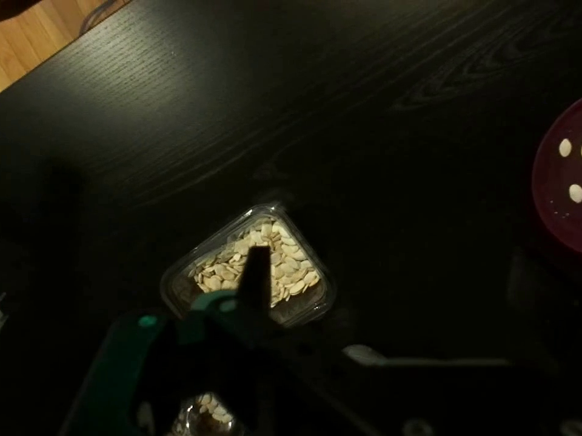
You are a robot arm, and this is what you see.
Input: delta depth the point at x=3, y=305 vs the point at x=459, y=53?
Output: 21.2 cm
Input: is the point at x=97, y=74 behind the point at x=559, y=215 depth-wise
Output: Yes
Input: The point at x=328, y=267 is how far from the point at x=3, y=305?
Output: 49.6 cm
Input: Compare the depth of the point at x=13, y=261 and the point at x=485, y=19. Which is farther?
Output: The point at x=13, y=261
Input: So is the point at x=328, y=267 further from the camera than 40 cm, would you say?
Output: Yes
